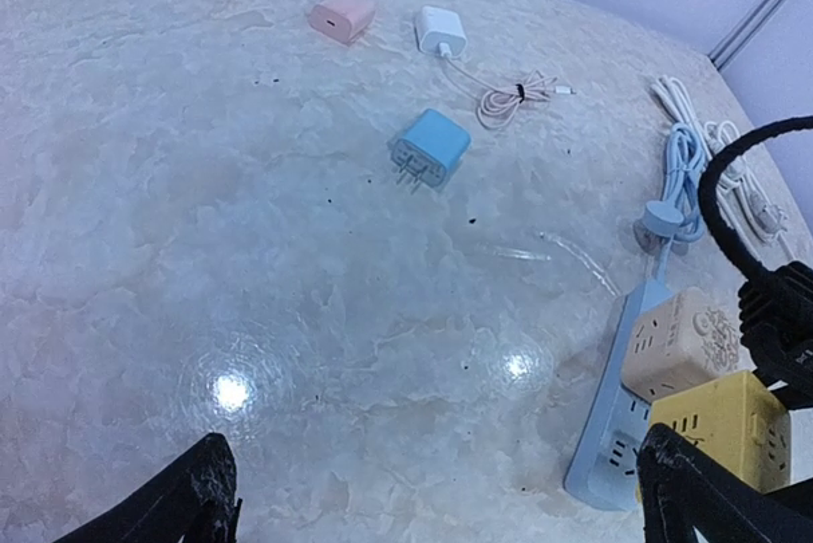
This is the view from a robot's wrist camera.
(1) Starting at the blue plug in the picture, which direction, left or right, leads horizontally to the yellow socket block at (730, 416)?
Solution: Right
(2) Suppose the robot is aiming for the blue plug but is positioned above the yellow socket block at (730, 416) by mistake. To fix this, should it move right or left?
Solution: Left
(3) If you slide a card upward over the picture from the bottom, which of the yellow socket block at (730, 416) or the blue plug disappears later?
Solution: The blue plug
